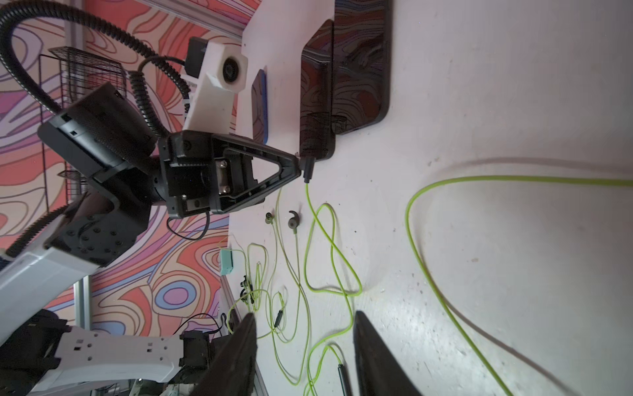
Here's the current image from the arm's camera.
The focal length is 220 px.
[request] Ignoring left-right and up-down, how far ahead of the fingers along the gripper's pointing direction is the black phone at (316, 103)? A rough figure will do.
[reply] 0.24 m
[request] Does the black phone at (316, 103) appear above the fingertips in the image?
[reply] yes
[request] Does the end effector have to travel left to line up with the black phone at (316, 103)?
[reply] no
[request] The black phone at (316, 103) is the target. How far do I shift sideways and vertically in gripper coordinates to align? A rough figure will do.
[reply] right by 0.01 m / up by 0.06 m
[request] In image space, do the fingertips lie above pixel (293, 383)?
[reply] yes
